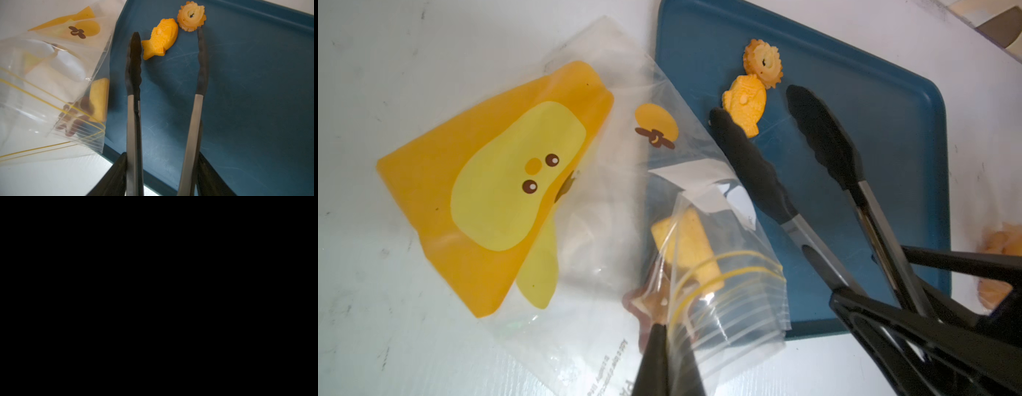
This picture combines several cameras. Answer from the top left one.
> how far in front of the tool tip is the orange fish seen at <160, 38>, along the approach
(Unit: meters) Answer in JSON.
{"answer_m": 0.106}
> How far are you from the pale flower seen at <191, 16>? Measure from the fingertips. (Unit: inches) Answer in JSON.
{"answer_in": 6.9}
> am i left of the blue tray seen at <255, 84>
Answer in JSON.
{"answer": true}
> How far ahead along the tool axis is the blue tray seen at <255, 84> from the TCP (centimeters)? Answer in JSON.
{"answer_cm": 7.3}
